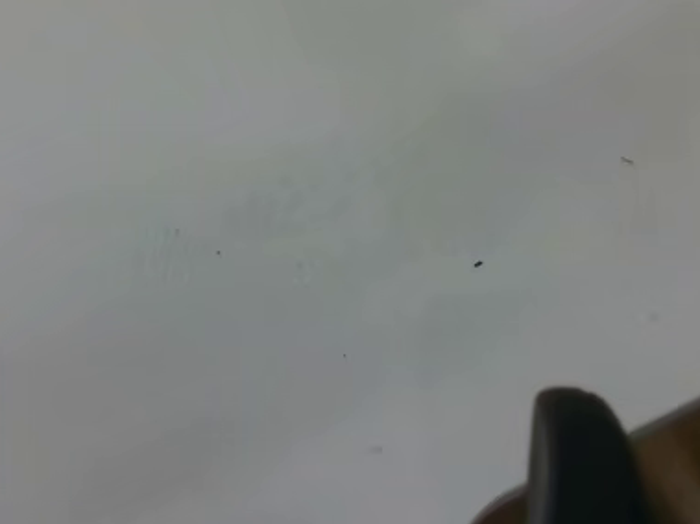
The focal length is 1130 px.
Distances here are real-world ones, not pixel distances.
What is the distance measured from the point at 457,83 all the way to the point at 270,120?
0.250ft

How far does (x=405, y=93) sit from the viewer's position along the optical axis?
441mm

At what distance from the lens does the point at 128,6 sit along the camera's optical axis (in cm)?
44.9

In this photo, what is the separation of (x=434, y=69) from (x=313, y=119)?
55mm

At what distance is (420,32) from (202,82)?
0.298 ft

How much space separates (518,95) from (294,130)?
3.55 inches

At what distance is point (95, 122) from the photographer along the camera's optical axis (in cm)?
42.5

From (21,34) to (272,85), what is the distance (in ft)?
0.33

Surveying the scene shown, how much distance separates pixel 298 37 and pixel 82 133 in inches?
3.66

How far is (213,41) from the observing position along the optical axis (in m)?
0.44

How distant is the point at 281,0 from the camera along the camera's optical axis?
45.1 cm

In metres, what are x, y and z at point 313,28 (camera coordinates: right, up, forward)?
(-0.015, 0.094, 0.448)

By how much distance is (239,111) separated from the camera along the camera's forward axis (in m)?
0.43

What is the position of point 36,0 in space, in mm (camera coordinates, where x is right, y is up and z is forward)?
(-126, 105, 451)

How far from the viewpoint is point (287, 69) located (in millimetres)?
441

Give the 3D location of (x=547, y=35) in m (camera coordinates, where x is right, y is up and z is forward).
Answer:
(0.080, 0.092, 0.458)

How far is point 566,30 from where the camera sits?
459 millimetres

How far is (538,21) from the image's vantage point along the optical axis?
1.512 ft
